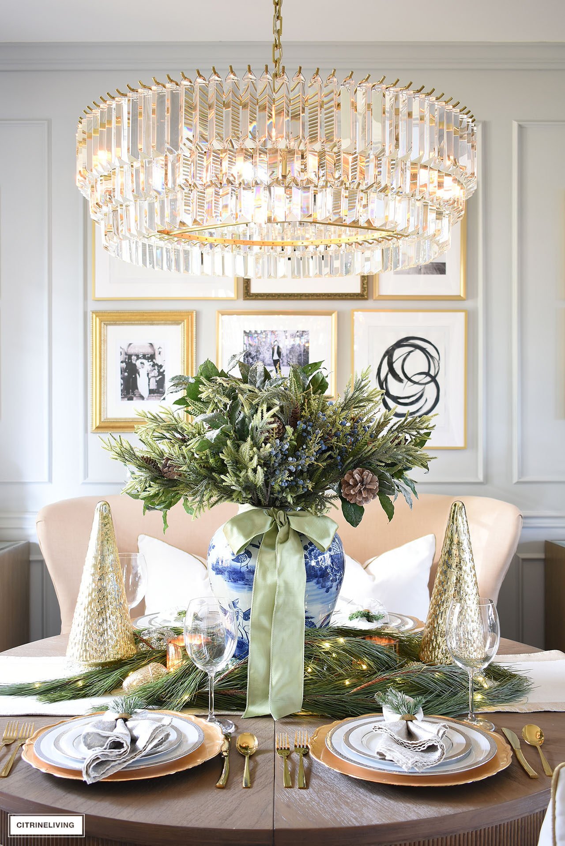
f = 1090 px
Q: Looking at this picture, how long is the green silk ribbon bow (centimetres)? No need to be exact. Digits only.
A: 39
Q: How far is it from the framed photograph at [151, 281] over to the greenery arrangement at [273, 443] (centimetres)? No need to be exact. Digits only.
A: 201
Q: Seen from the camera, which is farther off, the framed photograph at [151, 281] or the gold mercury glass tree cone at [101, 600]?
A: framed photograph
